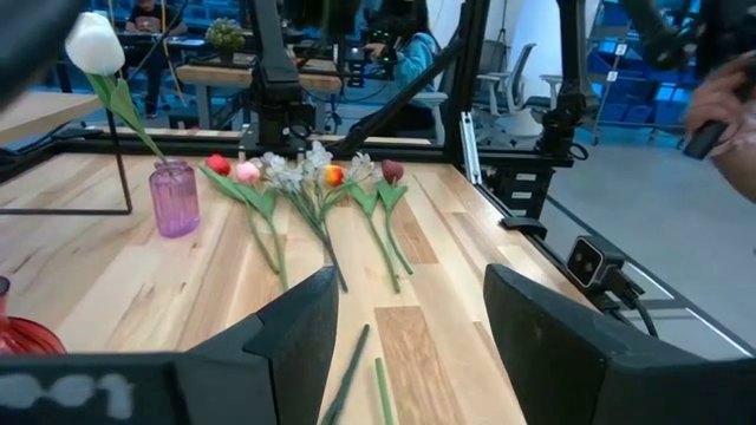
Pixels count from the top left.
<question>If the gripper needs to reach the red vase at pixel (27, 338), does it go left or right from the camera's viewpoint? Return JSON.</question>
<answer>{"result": "left"}</answer>
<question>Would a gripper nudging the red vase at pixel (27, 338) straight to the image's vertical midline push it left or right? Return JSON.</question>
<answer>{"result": "right"}</answer>
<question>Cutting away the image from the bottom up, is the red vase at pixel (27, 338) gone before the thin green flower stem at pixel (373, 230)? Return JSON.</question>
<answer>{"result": "yes"}</answer>
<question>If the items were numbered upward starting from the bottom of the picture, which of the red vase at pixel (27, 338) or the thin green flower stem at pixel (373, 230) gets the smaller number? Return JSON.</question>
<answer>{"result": "the red vase"}</answer>
